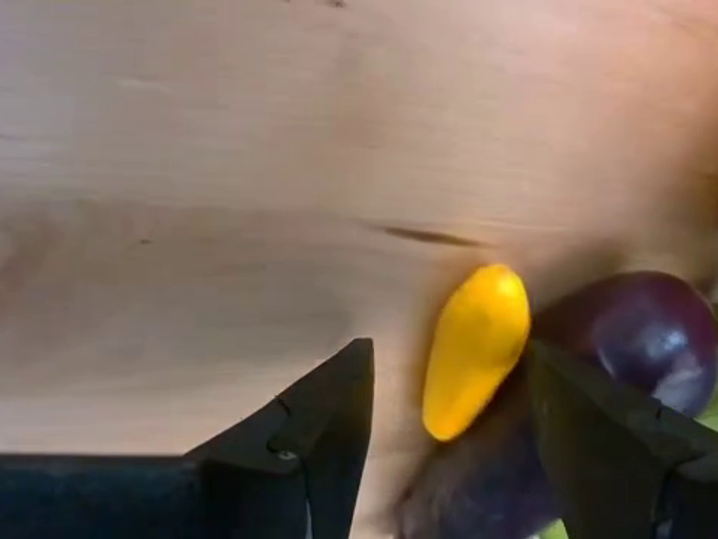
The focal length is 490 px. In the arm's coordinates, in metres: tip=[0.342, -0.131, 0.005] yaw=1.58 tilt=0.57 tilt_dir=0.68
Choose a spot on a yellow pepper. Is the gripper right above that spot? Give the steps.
Yellow pepper: at (480, 336)
Spot straight below the gripper: (407, 310)
Gap right in the image ~ 0.013 m
Gap up in the image ~ 0.000 m
Image right, in the arm's axes = (cos(yaw), sin(yaw)) = (cos(1.58), sin(1.58)) = (-0.009, 1.000)
Image up, in the arm's axes = (-sin(yaw), cos(yaw)) = (-1.000, -0.009)
Move = gap right * image right + gap up * image up = 0.013 * (-0.009, 1.000) + 0.000 * (-1.000, -0.009) = (0.000, 0.013) m
Target = tip + move = (0.342, -0.131) + (0.000, 0.013) = (0.342, -0.118) m
Length of the move = sqrt(0.000**2 + 0.013**2) = 0.013 m
Lined up (within 0.02 m)? 0.013 < 0.02, so yes
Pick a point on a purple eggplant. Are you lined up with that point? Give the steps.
Purple eggplant: at (636, 324)
Spot straight below the gripper: (407, 310)
Gap right in the image ~ 0.048 m
Gap up in the image ~ 0.002 m
Image right, in the arm's axes = (cos(yaw), sin(yaw)) = (cos(1.58), sin(1.58)) = (-0.009, 1.000)
Image up, in the arm's axes = (-sin(yaw), cos(yaw)) = (-1.000, -0.009)
Move = gap right * image right + gap up * image up = 0.048 * (-0.009, 1.000) + 0.002 * (-1.000, -0.009) = (-0.002, 0.048) m
Target = tip + move = (0.342, -0.131) + (-0.002, 0.048) = (0.340, -0.083) m
Length of the move = sqrt((-0.002)**2 + 0.048**2) = 0.048 m
Lined up (within 0.02 m)? 0.048 >= 0.02, so no
